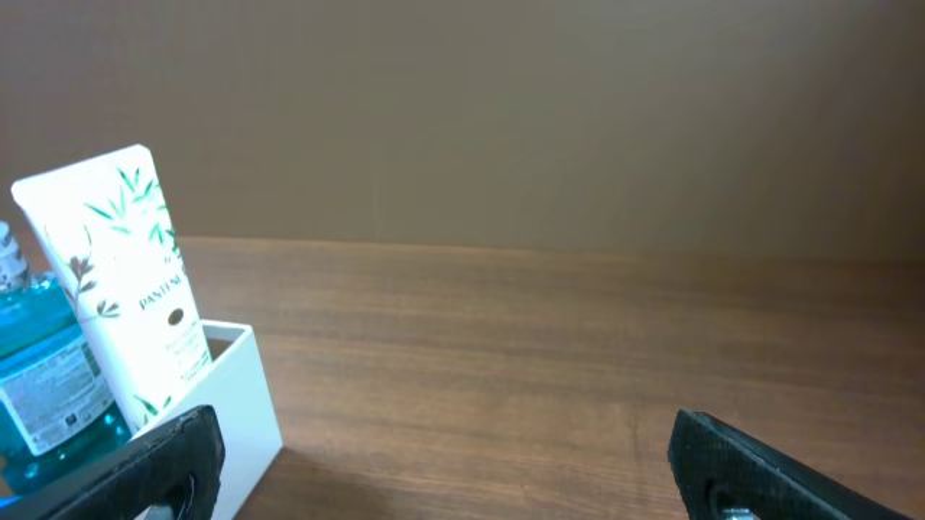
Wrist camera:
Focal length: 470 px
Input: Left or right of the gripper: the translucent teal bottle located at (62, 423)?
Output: The lateral correction needed for the translucent teal bottle located at (62, 423) is to the left.
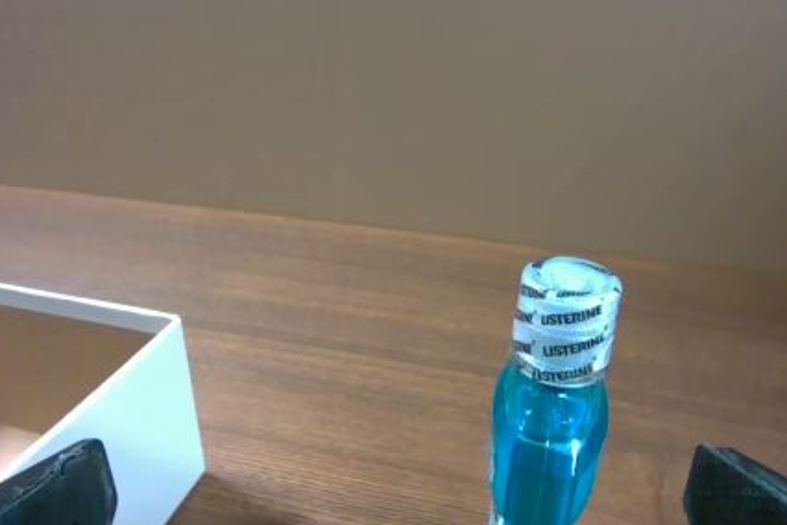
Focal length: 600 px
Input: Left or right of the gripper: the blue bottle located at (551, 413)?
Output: The lateral correction needed for the blue bottle located at (551, 413) is to the right.
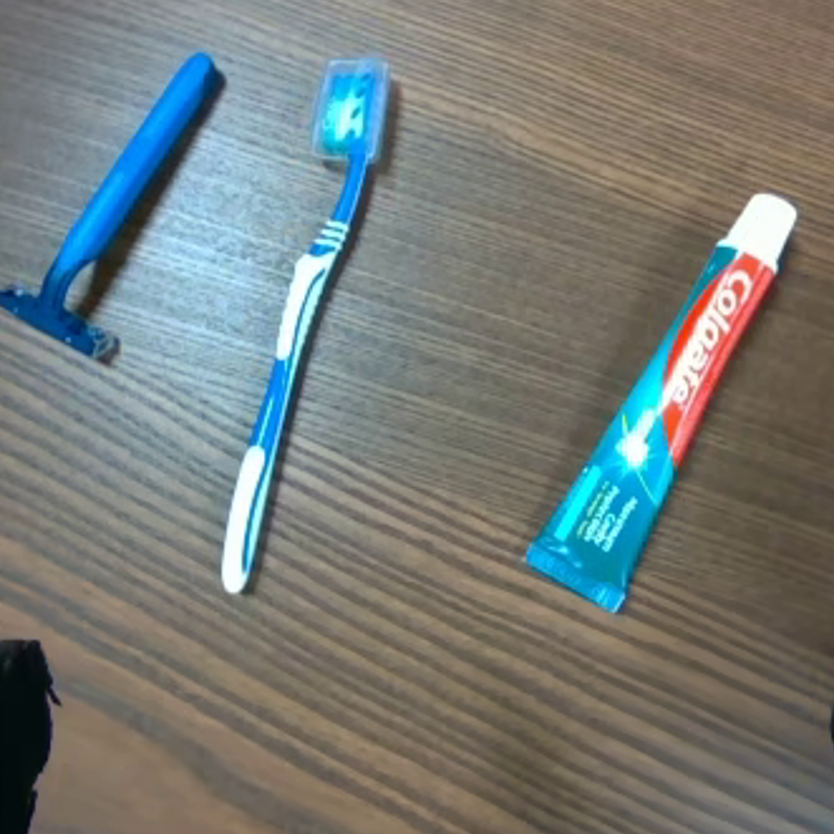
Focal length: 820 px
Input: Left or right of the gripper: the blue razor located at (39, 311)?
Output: The lateral correction needed for the blue razor located at (39, 311) is to the left.
